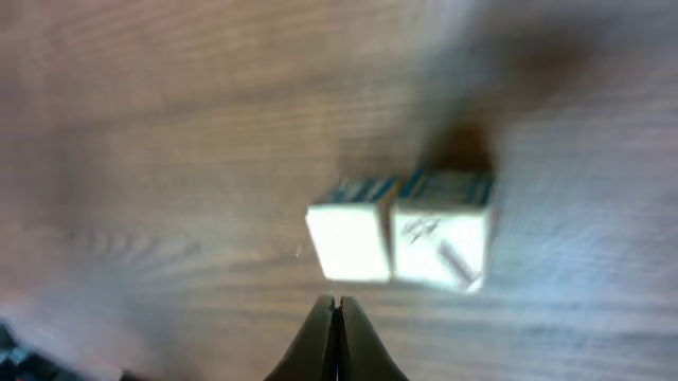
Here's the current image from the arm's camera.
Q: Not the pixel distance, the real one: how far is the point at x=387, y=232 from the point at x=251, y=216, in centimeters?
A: It's about 9.4 cm.
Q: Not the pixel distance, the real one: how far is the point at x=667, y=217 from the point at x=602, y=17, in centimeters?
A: It's about 6.4 cm.
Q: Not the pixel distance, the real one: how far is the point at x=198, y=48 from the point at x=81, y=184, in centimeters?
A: It's about 18.8 cm.
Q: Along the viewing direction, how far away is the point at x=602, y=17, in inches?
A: Its depth is about 3.7 in.
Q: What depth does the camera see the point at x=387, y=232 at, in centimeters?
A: Estimated at 12.4 cm.
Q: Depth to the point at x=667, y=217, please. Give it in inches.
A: That's 4.1 in.
